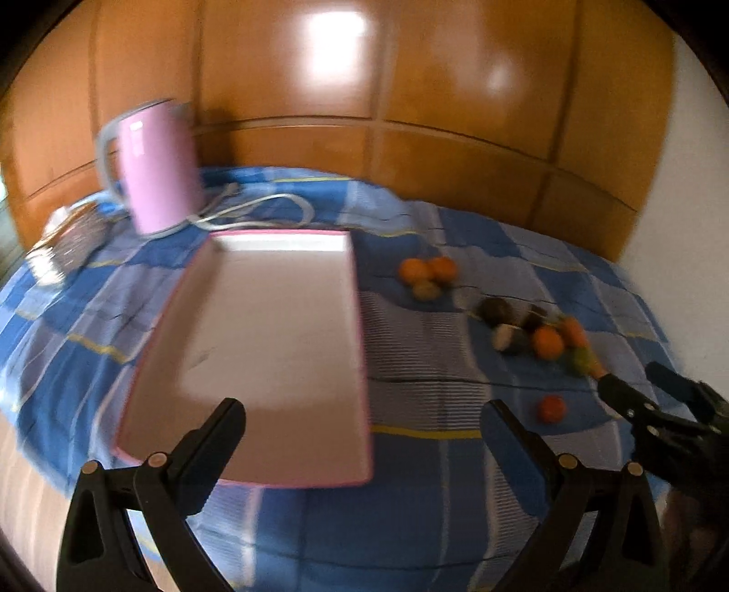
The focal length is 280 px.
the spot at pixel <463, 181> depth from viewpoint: 51.2 cm
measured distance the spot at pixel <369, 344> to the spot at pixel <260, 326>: 10.8 cm
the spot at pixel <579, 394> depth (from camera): 23.8 cm
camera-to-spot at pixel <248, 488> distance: 15.9 cm
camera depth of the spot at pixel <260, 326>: 26.5 cm
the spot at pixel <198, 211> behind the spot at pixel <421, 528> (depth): 26.8 cm
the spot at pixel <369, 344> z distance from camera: 26.4 cm
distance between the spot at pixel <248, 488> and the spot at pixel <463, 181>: 61.3 cm
